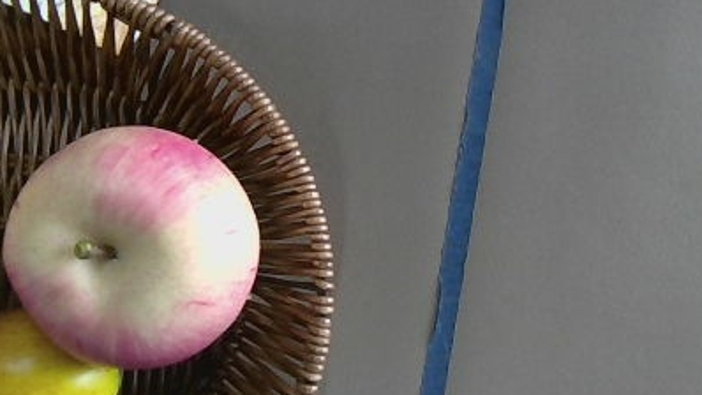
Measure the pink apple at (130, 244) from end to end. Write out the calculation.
Physical span: about 7.9 cm
Edges: (47, 161), (220, 334)
Span in the image = sqrt((220 - 47)^2 + (334 - 161)^2) = 245 px
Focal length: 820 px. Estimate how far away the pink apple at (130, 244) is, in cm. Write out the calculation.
Depth = focal length * physical span / span in the image = 820 * 7.9 / 245 = 26.4 cm
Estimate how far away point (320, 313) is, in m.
0.291
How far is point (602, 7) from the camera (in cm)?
33.4
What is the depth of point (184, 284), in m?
0.253
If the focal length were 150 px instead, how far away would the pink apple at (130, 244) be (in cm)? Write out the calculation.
Depth = focal length * physical span / span in the image = 150 * 7.9 / 245 = 4.8 cm
